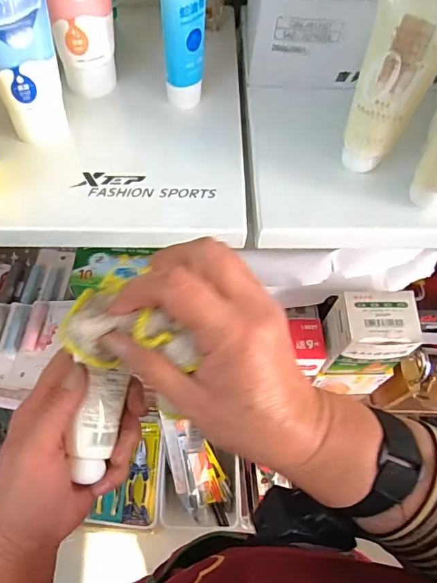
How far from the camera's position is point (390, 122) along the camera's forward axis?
1.072ft

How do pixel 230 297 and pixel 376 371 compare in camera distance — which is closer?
pixel 230 297

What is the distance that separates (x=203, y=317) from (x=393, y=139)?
0.20 meters

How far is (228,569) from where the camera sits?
0.876ft

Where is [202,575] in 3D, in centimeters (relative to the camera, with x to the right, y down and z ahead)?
(-1.1, 19.6, 27.4)

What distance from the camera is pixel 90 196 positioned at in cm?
33.6

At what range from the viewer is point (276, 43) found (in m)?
0.39

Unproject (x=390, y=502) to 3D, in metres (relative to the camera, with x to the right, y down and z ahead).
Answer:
(0.096, 0.123, 0.248)

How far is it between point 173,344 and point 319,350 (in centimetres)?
34.4

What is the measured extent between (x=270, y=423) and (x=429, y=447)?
0.10 metres

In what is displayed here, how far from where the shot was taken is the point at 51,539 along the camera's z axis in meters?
0.25

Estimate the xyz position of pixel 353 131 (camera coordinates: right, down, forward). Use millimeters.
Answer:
(86, -101, 342)

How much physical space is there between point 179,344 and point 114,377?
7.0 cm

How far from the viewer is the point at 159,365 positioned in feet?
0.76

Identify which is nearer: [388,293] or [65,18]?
[65,18]

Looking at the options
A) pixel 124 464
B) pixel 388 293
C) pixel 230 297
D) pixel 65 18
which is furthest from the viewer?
pixel 388 293

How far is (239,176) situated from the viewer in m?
0.36

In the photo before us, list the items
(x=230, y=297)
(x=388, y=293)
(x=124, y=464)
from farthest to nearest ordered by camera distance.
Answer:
1. (x=388, y=293)
2. (x=124, y=464)
3. (x=230, y=297)

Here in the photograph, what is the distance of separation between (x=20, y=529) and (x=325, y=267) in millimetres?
387

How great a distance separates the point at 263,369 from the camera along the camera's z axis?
0.23 metres

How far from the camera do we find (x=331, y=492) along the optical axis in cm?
24.5

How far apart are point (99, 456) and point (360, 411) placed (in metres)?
0.16

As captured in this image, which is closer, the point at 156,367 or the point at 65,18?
the point at 156,367
